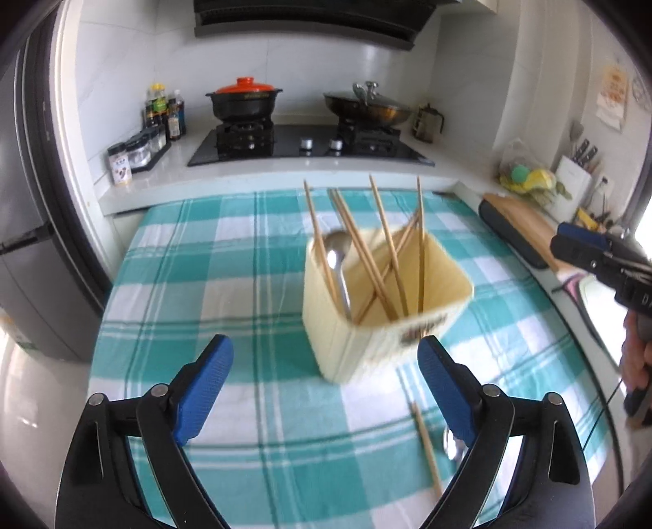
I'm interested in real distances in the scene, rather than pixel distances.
- How far does point [227, 146] sit from point [471, 249]? Tell me briefly.
- Best guess: 72.0 centimetres.
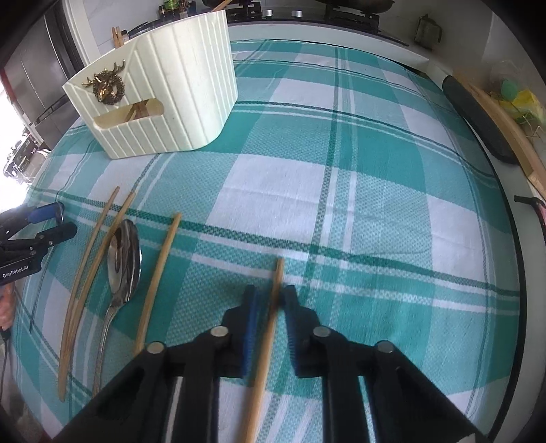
- How far does point [390, 176] sit from point [371, 295]? Tell me briefly.
- Best guess: 10.9 centimetres.
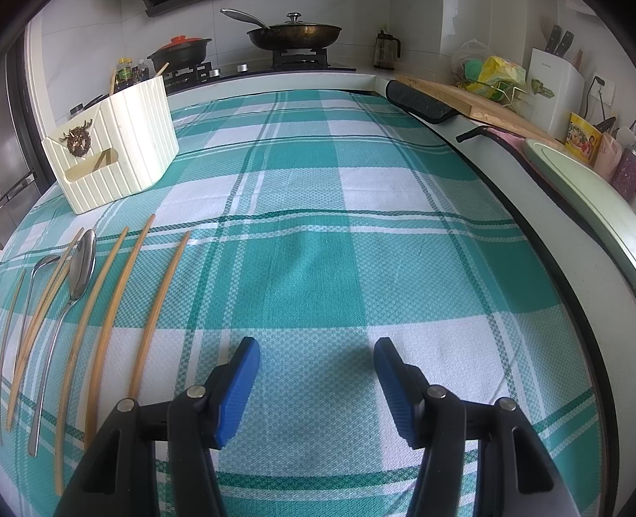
- How far does point [260, 126] sit from point [446, 159]? Tell me briefly.
- Best guess: 27.6 centimetres.
